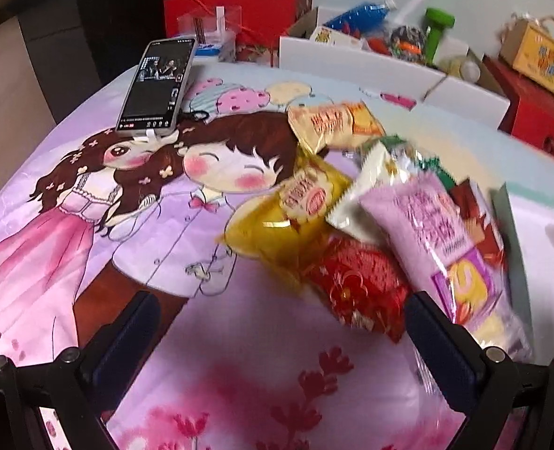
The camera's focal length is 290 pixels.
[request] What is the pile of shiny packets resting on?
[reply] A cartoon-printed table cover
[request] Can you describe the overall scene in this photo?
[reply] A table with a cartoon-printed cover holds a pile of colorful snack-style packets on the right and a phone at the upper left. White containers stand at the back and right edge, and two dark gripper fingers reach in from the bottom corners.
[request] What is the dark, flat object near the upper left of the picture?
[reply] A phone
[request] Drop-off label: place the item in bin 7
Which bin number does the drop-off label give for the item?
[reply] The label says the item goes in bin 7.
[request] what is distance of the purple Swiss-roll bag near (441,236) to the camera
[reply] about 133 millimetres
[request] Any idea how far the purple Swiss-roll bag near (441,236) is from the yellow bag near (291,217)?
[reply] about 90 millimetres
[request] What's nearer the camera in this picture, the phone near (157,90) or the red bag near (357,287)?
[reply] the red bag
